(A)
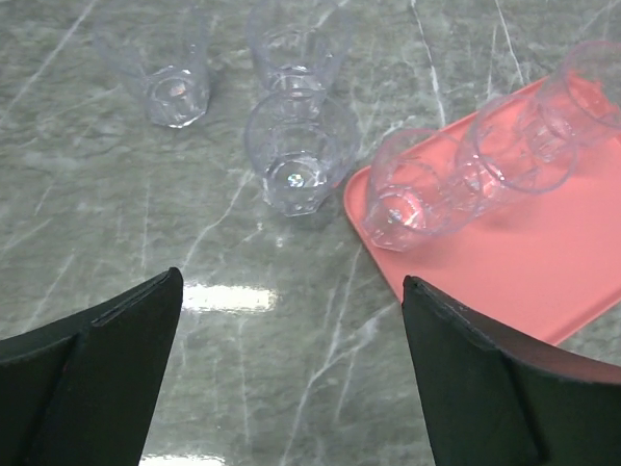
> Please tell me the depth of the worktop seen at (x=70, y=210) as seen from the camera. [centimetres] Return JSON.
{"result_cm": 35.6}
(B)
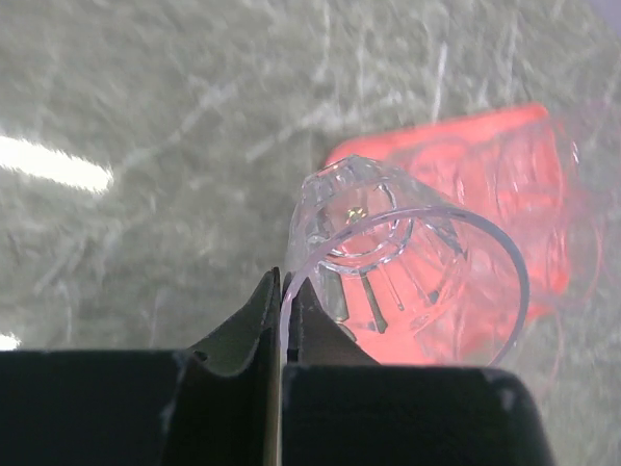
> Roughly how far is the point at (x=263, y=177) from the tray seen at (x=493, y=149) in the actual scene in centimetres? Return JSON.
{"result_cm": 25.3}
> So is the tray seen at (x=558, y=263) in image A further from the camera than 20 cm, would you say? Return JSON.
{"result": true}
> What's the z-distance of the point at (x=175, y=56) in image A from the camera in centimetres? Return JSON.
{"result_cm": 40.4}
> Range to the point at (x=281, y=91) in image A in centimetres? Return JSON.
{"result_cm": 40.6}
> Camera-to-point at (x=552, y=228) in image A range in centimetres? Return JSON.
{"result_cm": 39.3}
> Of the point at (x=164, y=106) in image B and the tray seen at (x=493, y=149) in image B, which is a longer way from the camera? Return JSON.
{"result": "tray seen at (x=493, y=149) in image B"}
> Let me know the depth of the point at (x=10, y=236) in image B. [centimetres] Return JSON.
{"result_cm": 21.6}
